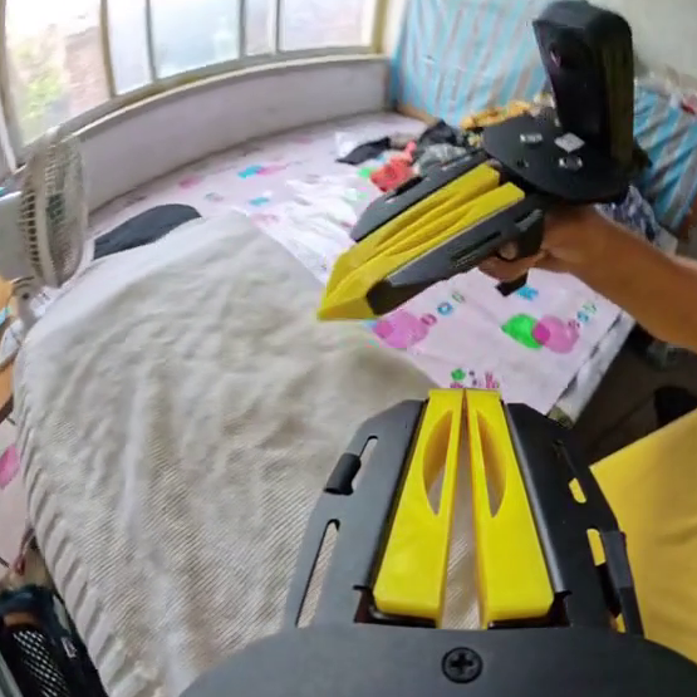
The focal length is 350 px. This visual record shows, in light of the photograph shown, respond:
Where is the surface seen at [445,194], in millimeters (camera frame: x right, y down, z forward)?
(43, -77, 162)

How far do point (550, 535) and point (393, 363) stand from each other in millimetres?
211

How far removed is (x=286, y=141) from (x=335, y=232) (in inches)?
48.21

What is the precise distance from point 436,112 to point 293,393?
253.6cm

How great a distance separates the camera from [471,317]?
0.935m

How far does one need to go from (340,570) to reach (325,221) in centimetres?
137.9

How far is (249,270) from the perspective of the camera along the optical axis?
1.080 feet

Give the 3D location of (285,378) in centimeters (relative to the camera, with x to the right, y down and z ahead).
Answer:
(-4.6, 2.1, 26.1)

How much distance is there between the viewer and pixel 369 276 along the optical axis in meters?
0.157

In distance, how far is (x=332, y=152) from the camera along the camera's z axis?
1.850 metres

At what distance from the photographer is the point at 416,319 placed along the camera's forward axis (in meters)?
0.950

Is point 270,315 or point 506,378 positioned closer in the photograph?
point 270,315

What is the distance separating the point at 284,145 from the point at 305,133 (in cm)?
22.8

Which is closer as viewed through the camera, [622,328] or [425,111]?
[622,328]

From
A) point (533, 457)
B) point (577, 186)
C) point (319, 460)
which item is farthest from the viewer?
point (319, 460)

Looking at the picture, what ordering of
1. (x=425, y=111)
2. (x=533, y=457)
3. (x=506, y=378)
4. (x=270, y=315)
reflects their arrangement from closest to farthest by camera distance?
(x=533, y=457) → (x=270, y=315) → (x=506, y=378) → (x=425, y=111)

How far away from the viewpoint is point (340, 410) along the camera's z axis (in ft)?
0.810

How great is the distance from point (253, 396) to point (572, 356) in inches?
34.62

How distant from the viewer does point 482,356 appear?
84.7 cm

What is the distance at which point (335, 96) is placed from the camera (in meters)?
2.198

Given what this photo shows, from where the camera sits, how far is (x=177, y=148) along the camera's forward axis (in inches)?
73.92

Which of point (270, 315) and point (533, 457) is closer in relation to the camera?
point (533, 457)

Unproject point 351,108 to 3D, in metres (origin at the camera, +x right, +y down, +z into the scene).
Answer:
(-0.088, -1.733, 2.311)
